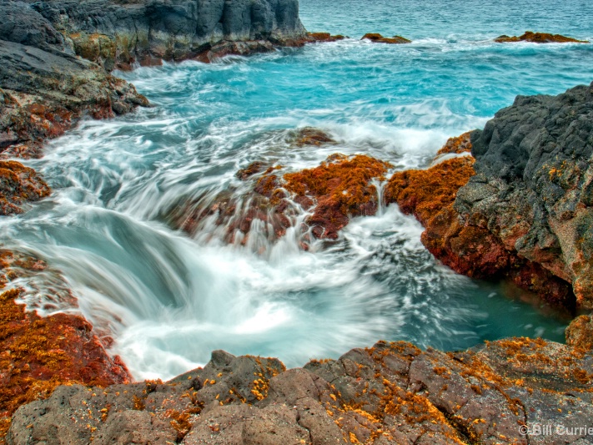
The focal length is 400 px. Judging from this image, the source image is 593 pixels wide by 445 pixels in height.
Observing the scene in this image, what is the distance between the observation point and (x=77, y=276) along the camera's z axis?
7022 millimetres

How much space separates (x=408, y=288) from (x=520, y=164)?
3.35m

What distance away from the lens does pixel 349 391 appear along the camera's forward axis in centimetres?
416

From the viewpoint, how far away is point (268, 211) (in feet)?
32.4

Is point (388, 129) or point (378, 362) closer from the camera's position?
point (378, 362)

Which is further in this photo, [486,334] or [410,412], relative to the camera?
[486,334]

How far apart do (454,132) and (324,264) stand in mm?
10131

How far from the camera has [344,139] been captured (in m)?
14.8

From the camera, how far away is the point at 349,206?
391 inches

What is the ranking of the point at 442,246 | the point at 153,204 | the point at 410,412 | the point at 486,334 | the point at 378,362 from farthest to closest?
the point at 153,204, the point at 442,246, the point at 486,334, the point at 378,362, the point at 410,412

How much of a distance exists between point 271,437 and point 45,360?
350 cm

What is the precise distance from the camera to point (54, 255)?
7.45m

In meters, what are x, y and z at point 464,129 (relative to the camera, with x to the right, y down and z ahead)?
(7.03, -3.86, 16.49)

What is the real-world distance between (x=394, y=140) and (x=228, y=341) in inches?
410

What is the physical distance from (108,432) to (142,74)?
83.9 feet

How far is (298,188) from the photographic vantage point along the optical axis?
34.2ft

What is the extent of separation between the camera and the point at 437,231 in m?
8.63

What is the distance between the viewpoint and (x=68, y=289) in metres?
6.44

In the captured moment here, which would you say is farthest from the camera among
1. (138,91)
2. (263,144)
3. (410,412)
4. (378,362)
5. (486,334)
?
(138,91)

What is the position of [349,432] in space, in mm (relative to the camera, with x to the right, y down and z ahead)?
(427, 1706, 3220)

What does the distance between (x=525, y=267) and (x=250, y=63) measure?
27.6 metres

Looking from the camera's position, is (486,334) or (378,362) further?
(486,334)

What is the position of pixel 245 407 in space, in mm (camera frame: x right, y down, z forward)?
(-430, 1565, 3359)
